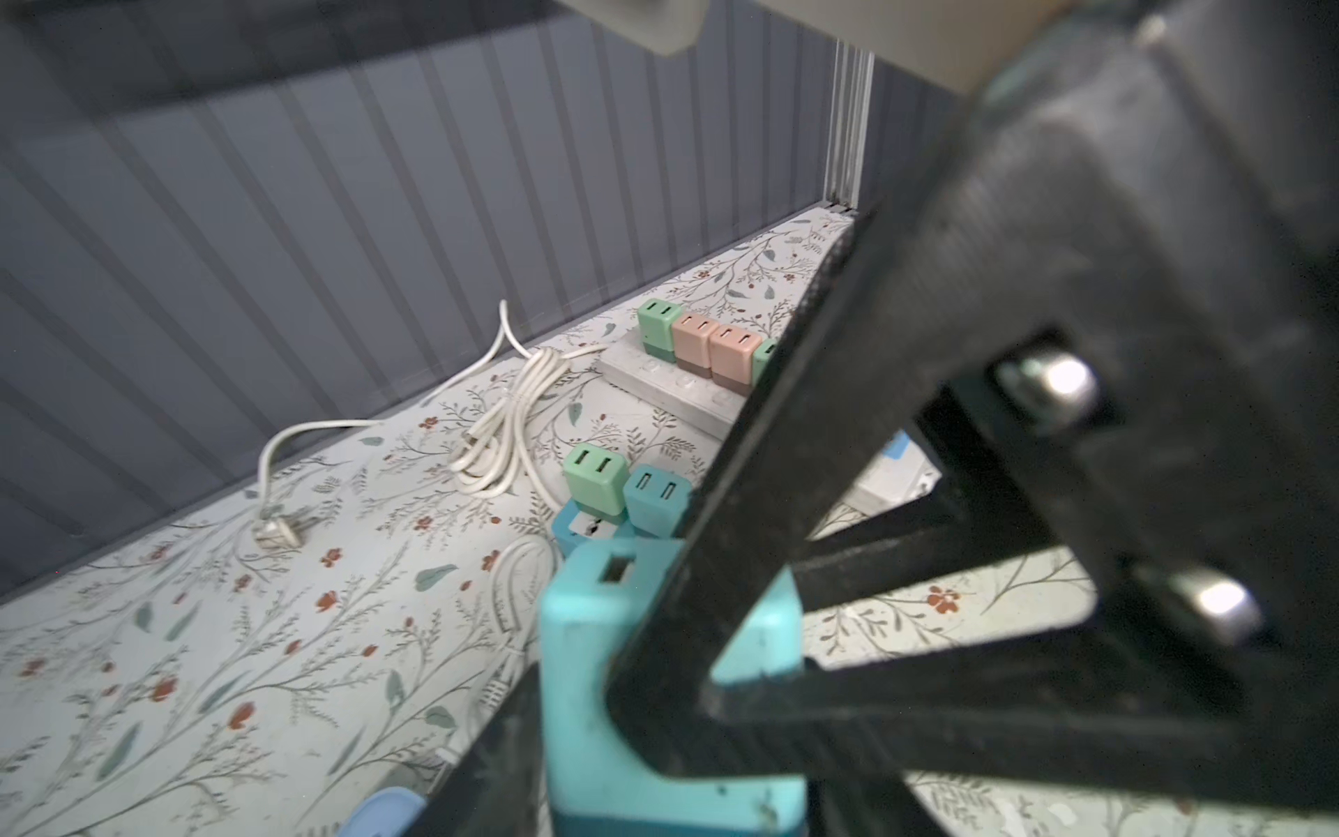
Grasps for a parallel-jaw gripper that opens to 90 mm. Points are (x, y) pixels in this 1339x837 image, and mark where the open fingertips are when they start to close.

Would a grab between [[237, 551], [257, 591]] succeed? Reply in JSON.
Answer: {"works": false, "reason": "misses"}

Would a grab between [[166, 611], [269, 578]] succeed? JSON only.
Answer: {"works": false, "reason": "misses"}

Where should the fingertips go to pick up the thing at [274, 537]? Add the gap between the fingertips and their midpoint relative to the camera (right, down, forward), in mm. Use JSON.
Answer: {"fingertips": [[271, 564], [295, 523]], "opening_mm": 38, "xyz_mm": [-322, 97, 390]}

